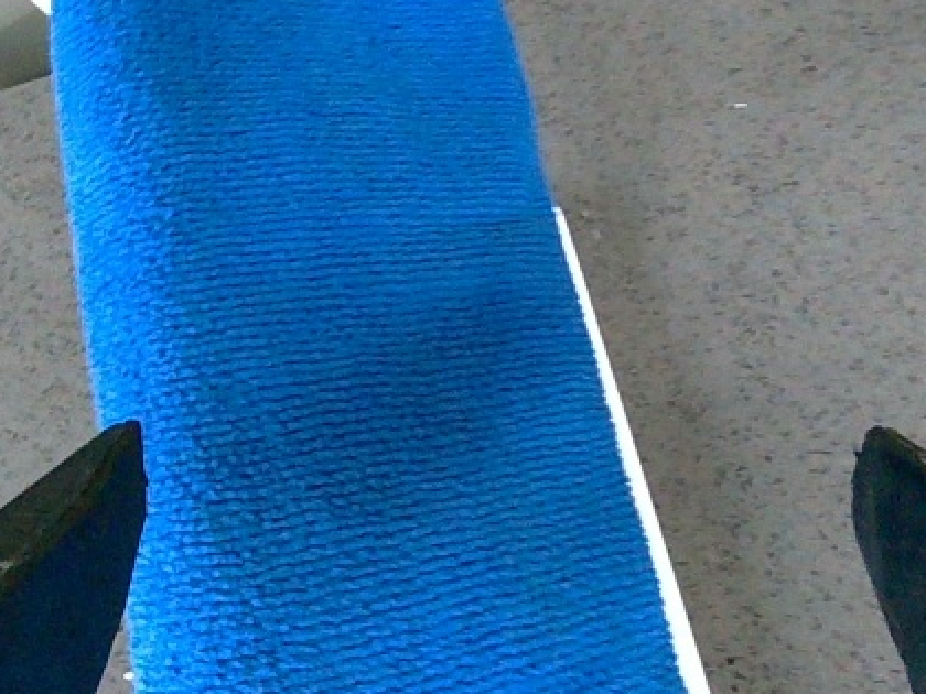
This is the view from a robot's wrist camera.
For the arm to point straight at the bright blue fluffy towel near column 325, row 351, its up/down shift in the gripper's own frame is 2.2 centimetres down.
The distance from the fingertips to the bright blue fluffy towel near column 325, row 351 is 6.3 centimetres.
